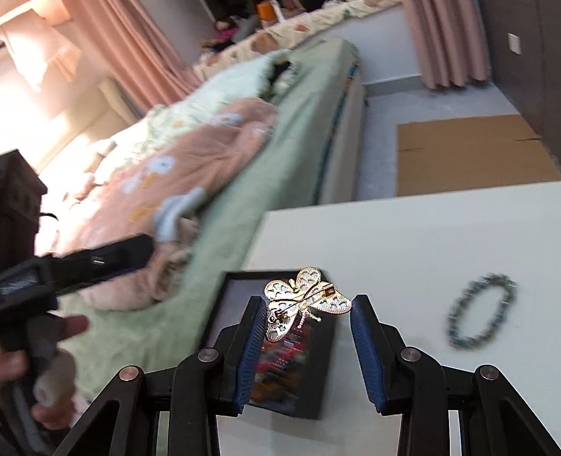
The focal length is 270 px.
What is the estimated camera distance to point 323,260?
0.291 metres

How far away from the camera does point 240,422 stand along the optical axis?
203 millimetres

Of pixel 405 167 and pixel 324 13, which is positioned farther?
pixel 324 13

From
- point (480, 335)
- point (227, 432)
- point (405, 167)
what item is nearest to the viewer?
point (480, 335)

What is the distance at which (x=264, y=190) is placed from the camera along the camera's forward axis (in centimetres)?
46.2

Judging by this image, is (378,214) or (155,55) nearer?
(378,214)

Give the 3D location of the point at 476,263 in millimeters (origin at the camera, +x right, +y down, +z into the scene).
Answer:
(178, 31, 199)

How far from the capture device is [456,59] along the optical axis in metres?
1.017

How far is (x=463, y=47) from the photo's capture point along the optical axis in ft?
3.198

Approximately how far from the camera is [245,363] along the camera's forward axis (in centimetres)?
8.7

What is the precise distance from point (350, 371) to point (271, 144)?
49.0 centimetres

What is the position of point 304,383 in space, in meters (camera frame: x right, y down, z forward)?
(0.015, 0.106, 0.164)

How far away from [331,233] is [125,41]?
87.41 inches

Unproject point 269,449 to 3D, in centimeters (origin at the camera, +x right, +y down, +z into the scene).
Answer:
(-1.5, 18.8, 17.5)

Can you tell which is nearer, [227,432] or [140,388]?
[140,388]

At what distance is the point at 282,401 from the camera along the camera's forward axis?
0.181 m

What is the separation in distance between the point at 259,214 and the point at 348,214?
152 millimetres

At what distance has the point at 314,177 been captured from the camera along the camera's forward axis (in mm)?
586

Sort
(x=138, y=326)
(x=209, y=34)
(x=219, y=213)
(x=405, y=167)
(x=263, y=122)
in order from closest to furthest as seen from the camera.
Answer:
1. (x=138, y=326)
2. (x=219, y=213)
3. (x=263, y=122)
4. (x=405, y=167)
5. (x=209, y=34)

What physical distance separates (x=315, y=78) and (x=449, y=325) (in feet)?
2.838

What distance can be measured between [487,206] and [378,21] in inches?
59.42

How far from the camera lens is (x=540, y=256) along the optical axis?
162mm

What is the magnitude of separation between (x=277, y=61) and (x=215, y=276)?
84.8 cm
